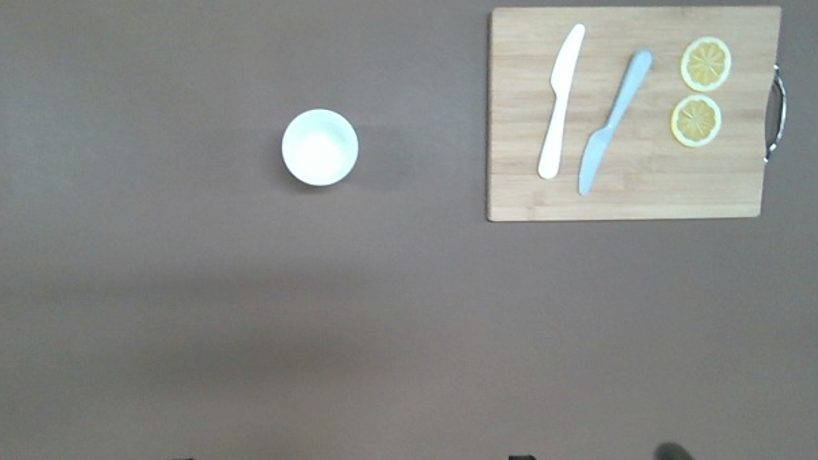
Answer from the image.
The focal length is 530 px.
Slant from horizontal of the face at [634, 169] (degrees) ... 3°
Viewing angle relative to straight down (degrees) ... 6°
